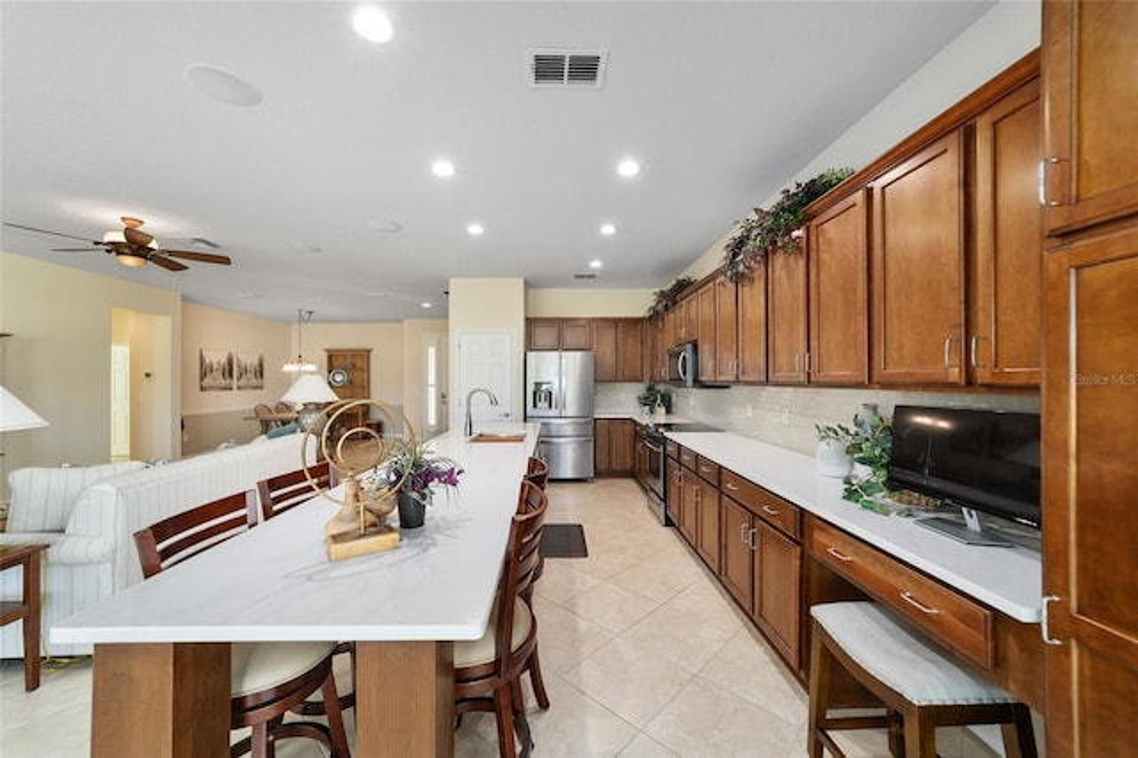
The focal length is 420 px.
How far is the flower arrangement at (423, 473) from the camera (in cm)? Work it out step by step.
Edge pixels: (395, 452), (456, 488)
Actual span ≈ 25.0 cm
Span in pixels = sqrt((456 - 395)^2 + (488 - 452)^2) = 71 px
Depth = focal length * actual span / span in pixels = 420 * 25.0 / 71 = 147.9 cm
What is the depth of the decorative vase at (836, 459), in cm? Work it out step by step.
Edge pixels: (833, 439), (833, 478)
Actual span ≈ 20.5 cm
Span in pixels = 478 - 439 = 39 px
Depth = focal length * actual span / span in pixels = 420 * 20.5 / 39 = 220.8 cm
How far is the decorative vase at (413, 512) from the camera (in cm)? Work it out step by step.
Edge pixels: (411, 492), (411, 529)
Actual span ≈ 13.1 cm
Span in pixels = 529 - 492 = 37 px
Depth = focal length * actual span / span in pixels = 420 * 13.1 / 37 = 148.7 cm
